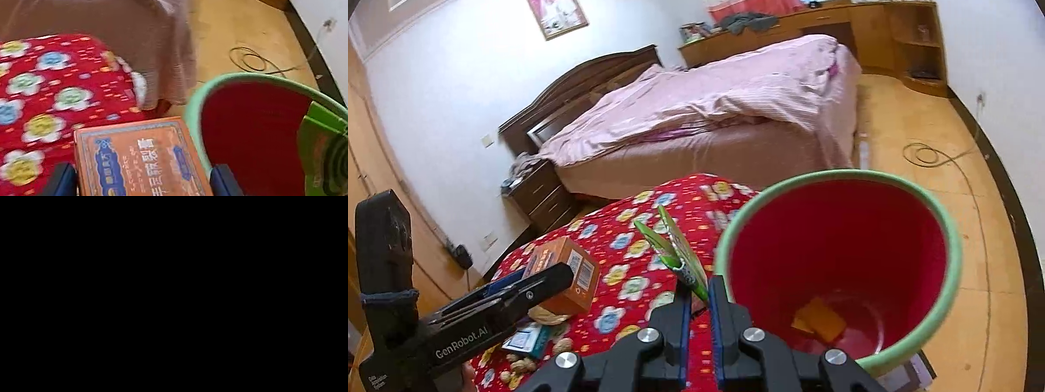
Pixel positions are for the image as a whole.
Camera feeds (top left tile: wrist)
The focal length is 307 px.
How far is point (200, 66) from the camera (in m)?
1.46
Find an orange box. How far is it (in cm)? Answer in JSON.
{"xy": [143, 177], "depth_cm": 10.8}
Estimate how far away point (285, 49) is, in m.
1.80
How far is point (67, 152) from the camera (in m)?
0.26
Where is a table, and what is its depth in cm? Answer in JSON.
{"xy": [108, 93], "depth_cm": 33.5}
